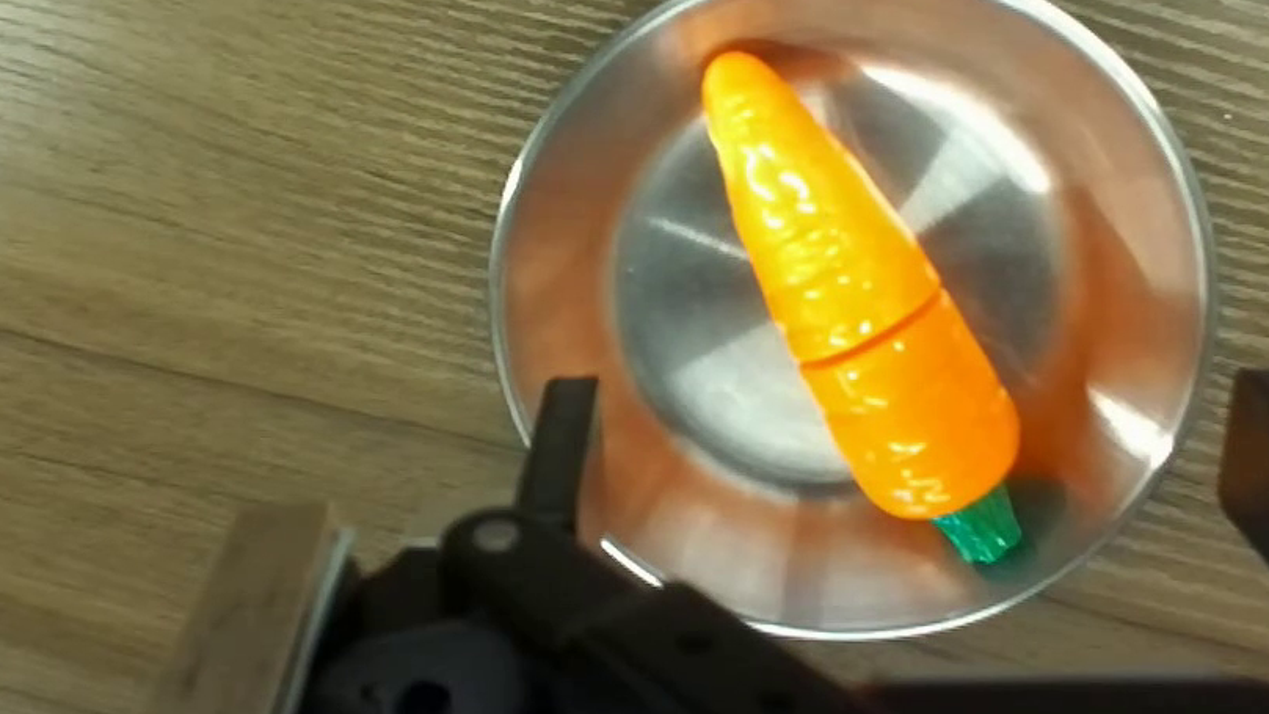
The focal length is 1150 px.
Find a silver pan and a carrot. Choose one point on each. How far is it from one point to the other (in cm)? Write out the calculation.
Silver pan: pixel (1001, 121), depth: about 23.2 cm
Carrot: pixel (910, 396), depth: about 21.6 cm
Offset across the image: about 5.8 cm
Depth offset = 23.2 - 21.6 = 1.6 cm
Distance = sqrt(offset across the image^2 + depth offset^2) = sqrt(5.8^2 + 1.6^2) = 6.0 cm
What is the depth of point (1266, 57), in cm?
23.1
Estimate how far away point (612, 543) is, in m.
0.236
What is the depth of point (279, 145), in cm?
25.1
